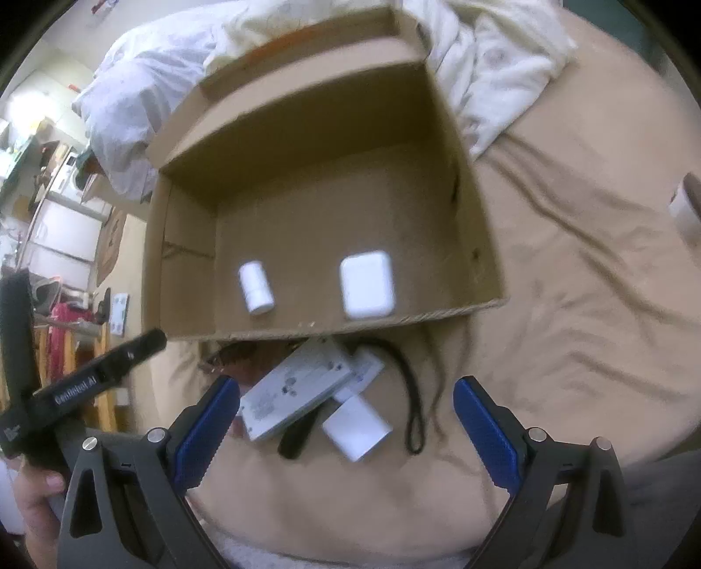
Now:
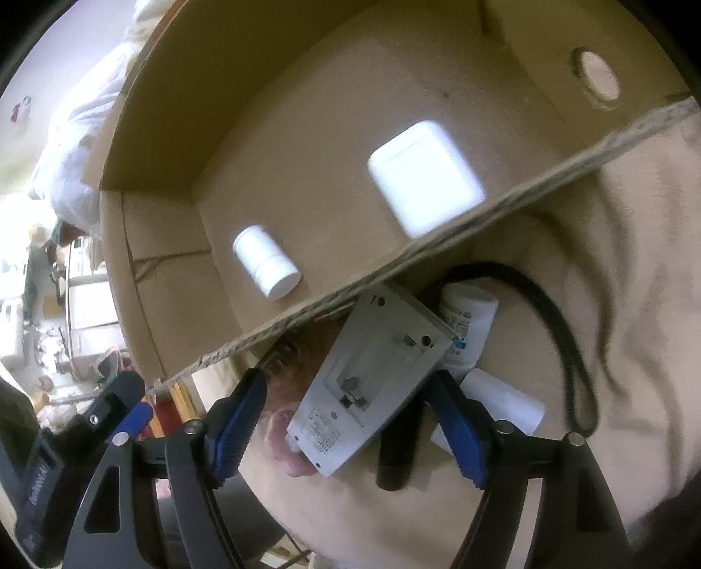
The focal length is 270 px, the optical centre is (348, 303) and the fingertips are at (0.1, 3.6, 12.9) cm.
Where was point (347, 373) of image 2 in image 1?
[290, 375]
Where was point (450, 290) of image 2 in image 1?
[361, 348]
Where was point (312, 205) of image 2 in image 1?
[298, 268]
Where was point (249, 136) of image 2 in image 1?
[277, 194]
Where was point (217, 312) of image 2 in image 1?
[205, 304]
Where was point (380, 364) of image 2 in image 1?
[311, 374]
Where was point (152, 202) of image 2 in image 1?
[188, 199]
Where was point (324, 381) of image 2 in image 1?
[275, 376]
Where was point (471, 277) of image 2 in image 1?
[374, 345]
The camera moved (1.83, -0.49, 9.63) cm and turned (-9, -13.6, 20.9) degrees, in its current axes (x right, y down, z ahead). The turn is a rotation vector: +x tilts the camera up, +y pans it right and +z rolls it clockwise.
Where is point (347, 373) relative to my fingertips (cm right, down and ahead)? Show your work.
Match in image 1: (290, 375)
Lens distortion: too large to triangulate
Depth ~ 12.4 cm
Right of the camera = (x - centre x) * depth / focal length = (347 - 348) * 12.4 / 270 = 0.0 cm
Down from the camera = (y - centre y) * depth / focal length = (373 - 303) * 12.4 / 270 = 3.2 cm
Offset = (right, down, depth) - fingertips = (0.0, 3.2, 12.4) - (0.1, 3.6, 12.9) = (-0.1, -0.4, -0.5) cm
Between the fingers? yes
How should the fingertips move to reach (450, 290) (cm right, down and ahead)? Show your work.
Match in image 1: (361, 348)
Lens distortion: too large to triangulate
Depth ~ 11.0 cm
Right of the camera = (x - centre x) * depth / focal length = (450 - 348) * 11.0 / 270 = 4.2 cm
Down from the camera = (y - centre y) * depth / focal length = (290 - 303) * 11.0 / 270 = -0.5 cm
Offset = (right, down, depth) - fingertips = (4.2, -0.5, 11.0) - (0.1, 3.6, 12.9) = (4.1, -4.1, -1.9) cm
Between the fingers? no
